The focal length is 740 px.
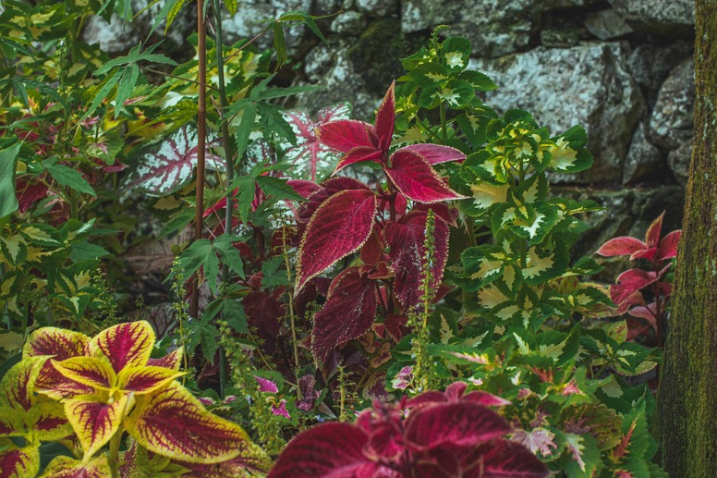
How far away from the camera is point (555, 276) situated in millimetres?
1562

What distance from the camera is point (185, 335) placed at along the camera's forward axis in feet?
5.15

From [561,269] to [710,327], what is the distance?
12.9 inches

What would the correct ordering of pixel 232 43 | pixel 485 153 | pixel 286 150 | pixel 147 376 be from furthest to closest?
pixel 232 43 → pixel 286 150 → pixel 485 153 → pixel 147 376

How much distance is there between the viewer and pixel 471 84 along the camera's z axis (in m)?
1.73

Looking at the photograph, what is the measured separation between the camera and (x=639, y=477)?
3.86ft

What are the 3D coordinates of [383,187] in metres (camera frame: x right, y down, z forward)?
(0.07, -0.13, 1.92)

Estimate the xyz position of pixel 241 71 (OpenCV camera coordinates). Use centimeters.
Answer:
(-35, -50, 222)

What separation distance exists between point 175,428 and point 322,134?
30.0 inches

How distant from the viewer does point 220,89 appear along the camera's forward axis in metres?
1.74

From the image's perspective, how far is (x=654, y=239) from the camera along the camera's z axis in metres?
2.04

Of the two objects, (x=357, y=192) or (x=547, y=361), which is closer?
(x=547, y=361)

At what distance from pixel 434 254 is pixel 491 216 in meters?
0.18

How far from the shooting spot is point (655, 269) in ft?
6.70

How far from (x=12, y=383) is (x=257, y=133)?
108 cm

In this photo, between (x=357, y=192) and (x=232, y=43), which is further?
(x=232, y=43)

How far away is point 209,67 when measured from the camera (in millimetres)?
2163

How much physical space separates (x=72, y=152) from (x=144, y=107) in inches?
13.4

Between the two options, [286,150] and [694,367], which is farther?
[286,150]

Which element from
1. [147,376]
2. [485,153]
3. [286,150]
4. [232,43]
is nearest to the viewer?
[147,376]

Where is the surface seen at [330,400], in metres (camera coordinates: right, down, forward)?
(-0.07, 0.39, 1.79)

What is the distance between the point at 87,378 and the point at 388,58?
5.20ft

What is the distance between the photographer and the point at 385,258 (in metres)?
1.70
